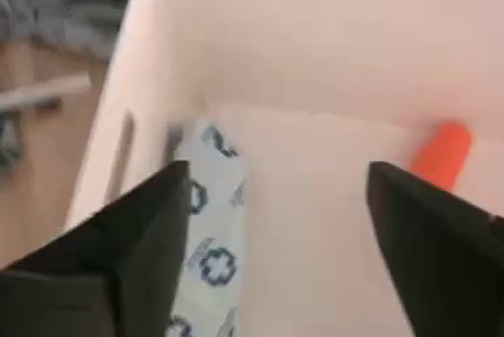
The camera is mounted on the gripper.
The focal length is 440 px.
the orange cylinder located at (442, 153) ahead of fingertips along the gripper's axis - 26.7 cm
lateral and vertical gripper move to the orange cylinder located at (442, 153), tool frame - 16.5 cm to the right / 11.9 cm down
